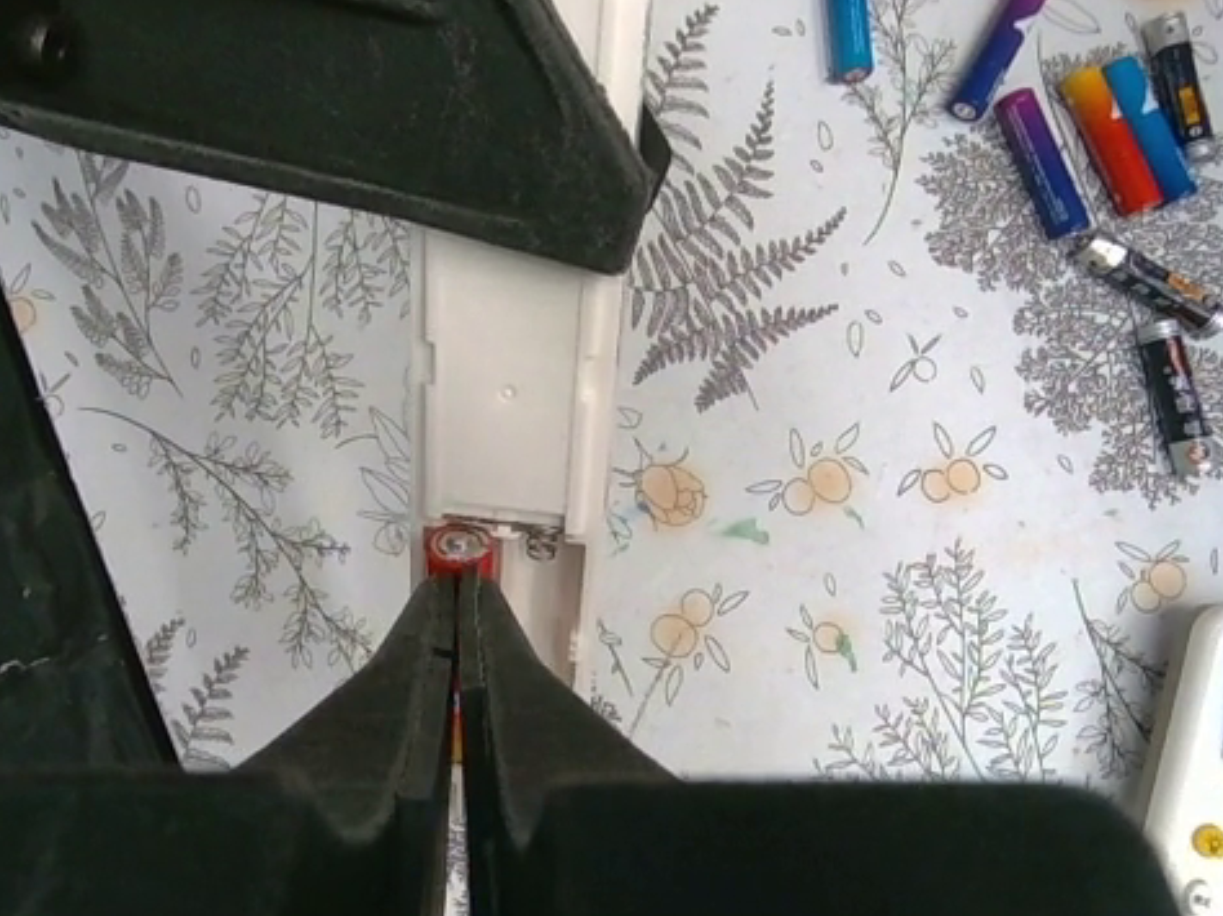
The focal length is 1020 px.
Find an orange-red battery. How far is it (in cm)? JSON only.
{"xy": [1113, 143], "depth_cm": 27.8}
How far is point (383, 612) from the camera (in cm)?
28.2
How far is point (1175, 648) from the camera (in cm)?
26.1
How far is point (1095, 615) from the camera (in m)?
0.274
